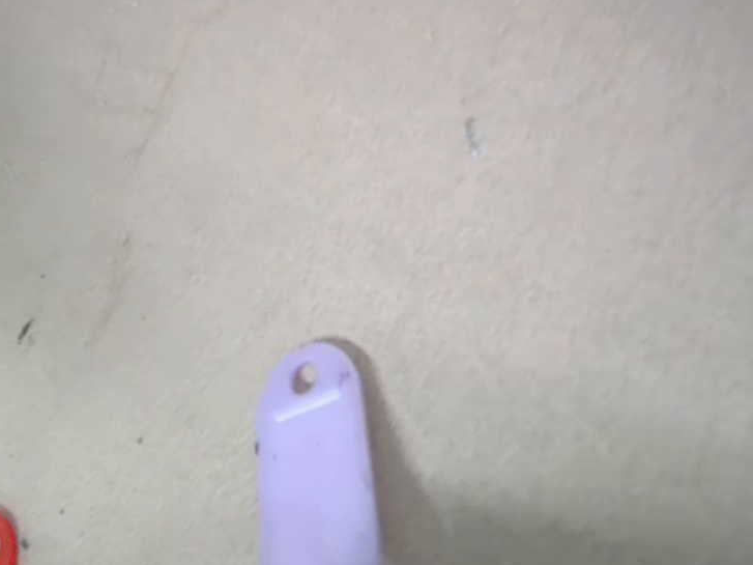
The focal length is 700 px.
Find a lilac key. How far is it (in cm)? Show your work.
Position in the image: (318, 498)
Endpoints: (260, 488), (373, 485)
Span in the image = sqrt((373 - 260)^2 + (488 - 485)^2) = 113 px
Real span: about 2.0 cm
Depth = focal length * real span / span in the image = 700 * 2.0 / 113 = 12.4 cm
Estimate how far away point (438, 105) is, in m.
0.134
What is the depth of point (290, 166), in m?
0.148
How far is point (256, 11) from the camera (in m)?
0.165
